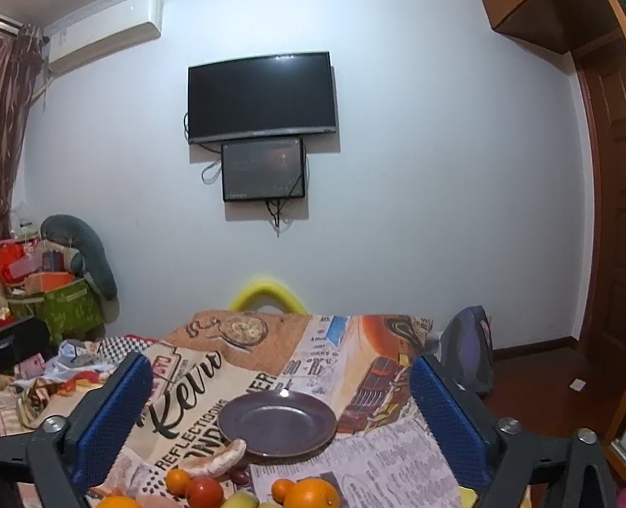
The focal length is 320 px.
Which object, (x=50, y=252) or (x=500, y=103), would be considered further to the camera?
(x=500, y=103)

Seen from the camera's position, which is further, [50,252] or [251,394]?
[50,252]

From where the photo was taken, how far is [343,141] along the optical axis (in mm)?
1514

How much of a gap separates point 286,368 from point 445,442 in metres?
0.627

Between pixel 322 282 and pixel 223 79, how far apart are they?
1.155 meters

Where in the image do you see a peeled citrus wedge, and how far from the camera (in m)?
[218, 458], 0.351 m

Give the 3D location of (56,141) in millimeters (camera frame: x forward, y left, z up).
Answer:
(1477, 1620, 768)

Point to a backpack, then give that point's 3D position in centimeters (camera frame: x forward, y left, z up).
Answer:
(467, 347), at (140.1, -77.5, -44.6)

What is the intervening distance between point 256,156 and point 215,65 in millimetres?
560

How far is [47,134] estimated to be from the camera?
146.6 cm

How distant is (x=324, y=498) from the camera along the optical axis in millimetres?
279

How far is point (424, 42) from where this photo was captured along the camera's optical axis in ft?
4.674

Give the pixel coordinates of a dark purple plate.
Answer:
(277,423)

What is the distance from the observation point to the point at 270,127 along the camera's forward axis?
4.691 feet

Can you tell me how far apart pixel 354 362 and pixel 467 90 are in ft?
5.252

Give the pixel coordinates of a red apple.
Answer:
(205, 493)

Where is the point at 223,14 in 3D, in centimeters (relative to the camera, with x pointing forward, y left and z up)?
(139.3, 46.2, 137.7)

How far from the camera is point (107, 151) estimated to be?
150.0 centimetres

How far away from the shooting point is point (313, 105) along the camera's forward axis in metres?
1.421

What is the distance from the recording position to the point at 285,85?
4.599ft

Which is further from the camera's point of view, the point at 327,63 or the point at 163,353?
the point at 327,63
